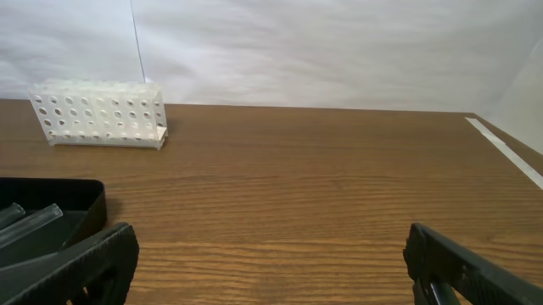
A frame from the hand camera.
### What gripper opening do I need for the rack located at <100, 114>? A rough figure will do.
10 cm.

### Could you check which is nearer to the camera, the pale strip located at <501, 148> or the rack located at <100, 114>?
The rack.

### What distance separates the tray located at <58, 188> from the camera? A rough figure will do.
31 cm.

